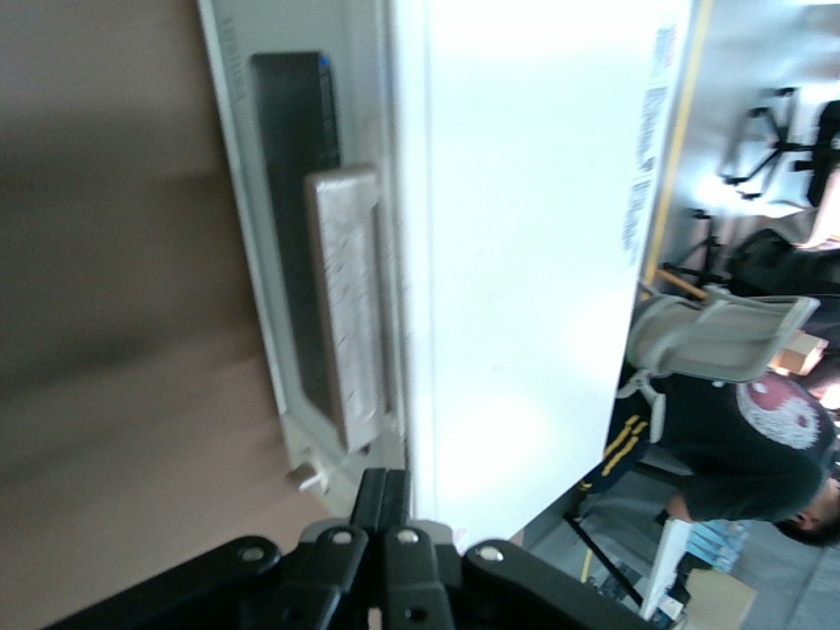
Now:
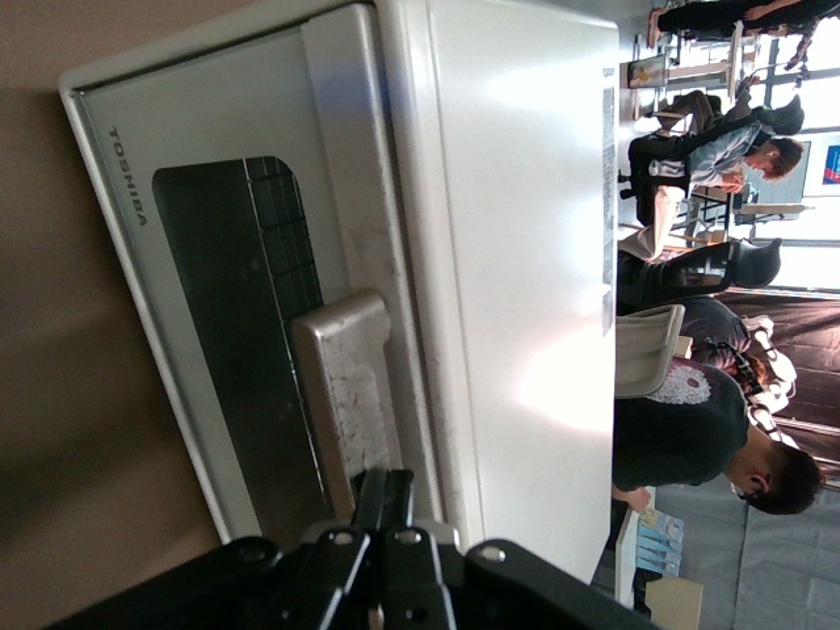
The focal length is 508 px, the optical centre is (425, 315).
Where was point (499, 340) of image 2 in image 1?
[474, 231]
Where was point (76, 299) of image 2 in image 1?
[192, 153]
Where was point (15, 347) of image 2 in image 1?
[146, 180]
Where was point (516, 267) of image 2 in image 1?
[504, 174]
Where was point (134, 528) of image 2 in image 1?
[211, 340]
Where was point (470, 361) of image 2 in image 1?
[437, 238]
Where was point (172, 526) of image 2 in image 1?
[239, 348]
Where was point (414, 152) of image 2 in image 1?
[402, 58]
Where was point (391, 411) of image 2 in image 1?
[370, 262]
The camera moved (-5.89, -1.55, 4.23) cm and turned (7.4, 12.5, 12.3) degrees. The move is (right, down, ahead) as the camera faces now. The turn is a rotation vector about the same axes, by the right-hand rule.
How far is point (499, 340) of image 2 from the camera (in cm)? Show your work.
In image 1: (474, 231)
Lens distortion: small
Corrected for the turn = (474, 231) rotated by (-7.4, -12.5, -12.3) degrees = (352, 300)
Disparity in x = 352 − 499 = -147 px
Pixels from centre = 352 − 425 = -73 px
Depth = (focal length × move right − pixels from centre × move ahead) / disparity = (508 × (-5.89) − (-73) × 4.23) / (-147) = (-2992.12 − (-308.79)) / (-147) = -2683.33 / (-147) = 18.3 cm
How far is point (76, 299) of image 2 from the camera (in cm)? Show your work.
In image 1: (192, 153)
Lens distortion: small
Corrected for the turn = (192, 153) rotated by (-7.4, -12.5, -12.3) degrees = (23, 276)
Disparity in x = 23 − 76 = -53 px
Pixels from centre = 23 − 425 = -402 px
Depth = (focal length × move right − pixels from centre × move ahead) / disparity = (508 × (-5.89) − (-402) × 4.23) / (-53) = (-2992.12 − (-1700.46)) / (-53) = -1291.66 / (-53) = 24.4 cm
